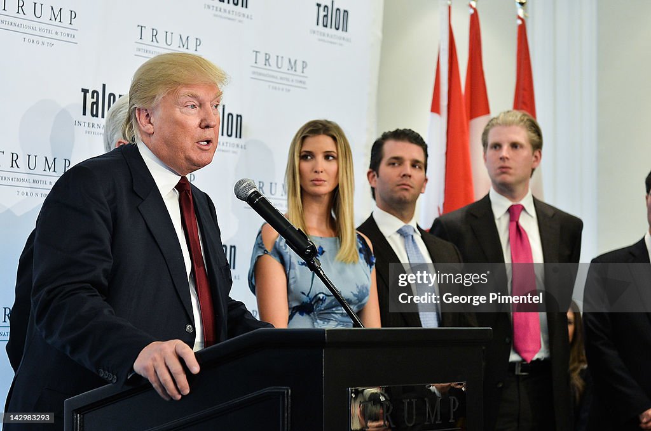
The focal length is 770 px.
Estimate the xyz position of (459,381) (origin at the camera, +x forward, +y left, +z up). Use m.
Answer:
(1.40, -0.24, -0.30)

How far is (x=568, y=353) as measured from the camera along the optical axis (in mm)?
3828

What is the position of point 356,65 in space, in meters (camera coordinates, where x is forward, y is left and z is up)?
(4.52, -0.18, 0.88)

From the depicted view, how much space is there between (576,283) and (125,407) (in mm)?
4388

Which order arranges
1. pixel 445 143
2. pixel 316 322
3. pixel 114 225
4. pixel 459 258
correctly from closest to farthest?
pixel 114 225, pixel 316 322, pixel 459 258, pixel 445 143

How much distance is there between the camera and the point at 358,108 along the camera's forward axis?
4496mm

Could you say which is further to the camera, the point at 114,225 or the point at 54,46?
the point at 54,46

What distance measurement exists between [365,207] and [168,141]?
2566 mm

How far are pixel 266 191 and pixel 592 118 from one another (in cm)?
313

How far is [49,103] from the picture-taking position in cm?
335

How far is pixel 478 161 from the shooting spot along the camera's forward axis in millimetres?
5141

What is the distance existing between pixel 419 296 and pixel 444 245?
391 millimetres

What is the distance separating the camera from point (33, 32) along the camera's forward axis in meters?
3.32

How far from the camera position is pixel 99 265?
64.9 inches

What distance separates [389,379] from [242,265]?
2.72 m

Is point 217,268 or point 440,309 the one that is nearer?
point 217,268

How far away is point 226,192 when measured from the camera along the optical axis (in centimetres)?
394

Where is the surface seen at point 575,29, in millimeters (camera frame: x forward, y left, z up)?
(6020, -1945, 1452)

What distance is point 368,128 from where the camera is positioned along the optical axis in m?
4.50

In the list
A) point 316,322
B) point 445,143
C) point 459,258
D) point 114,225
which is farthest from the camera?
point 445,143

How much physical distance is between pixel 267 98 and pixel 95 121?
99 cm

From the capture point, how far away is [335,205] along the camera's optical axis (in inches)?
129

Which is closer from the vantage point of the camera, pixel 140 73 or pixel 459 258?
pixel 140 73
